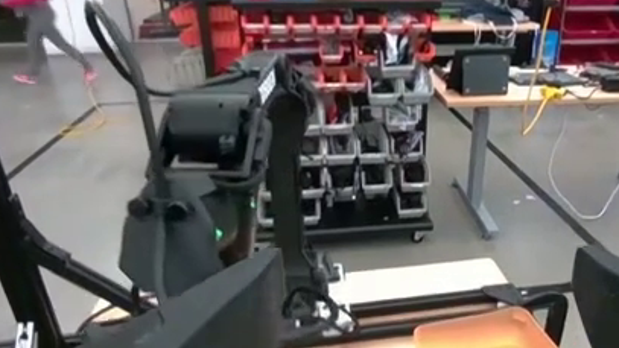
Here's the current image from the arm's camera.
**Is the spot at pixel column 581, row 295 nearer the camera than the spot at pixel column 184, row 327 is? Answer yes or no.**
no

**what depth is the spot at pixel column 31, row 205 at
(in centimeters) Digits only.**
324

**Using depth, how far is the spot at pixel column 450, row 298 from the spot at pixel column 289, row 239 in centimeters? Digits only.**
32

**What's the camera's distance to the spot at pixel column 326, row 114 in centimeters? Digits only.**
240

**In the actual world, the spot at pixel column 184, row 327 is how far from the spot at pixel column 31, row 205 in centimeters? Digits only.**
359

